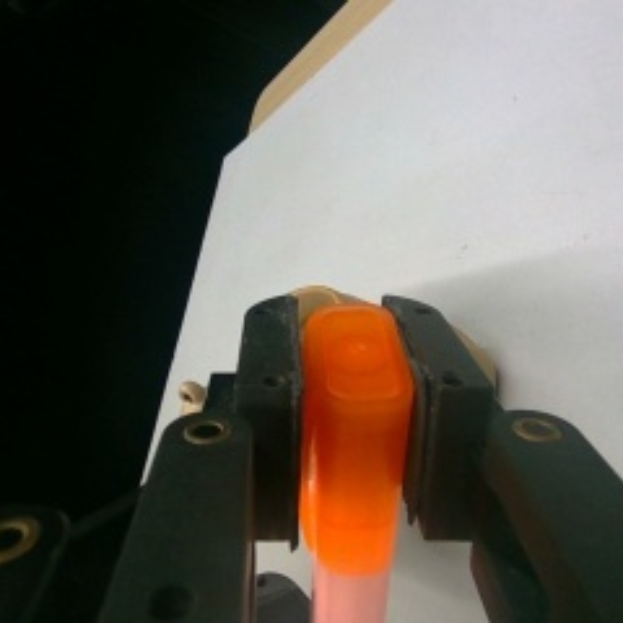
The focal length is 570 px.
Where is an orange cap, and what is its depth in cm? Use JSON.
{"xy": [359, 385], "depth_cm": 8.4}
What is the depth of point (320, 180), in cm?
39.4
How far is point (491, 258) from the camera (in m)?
0.23
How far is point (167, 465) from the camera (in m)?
0.07
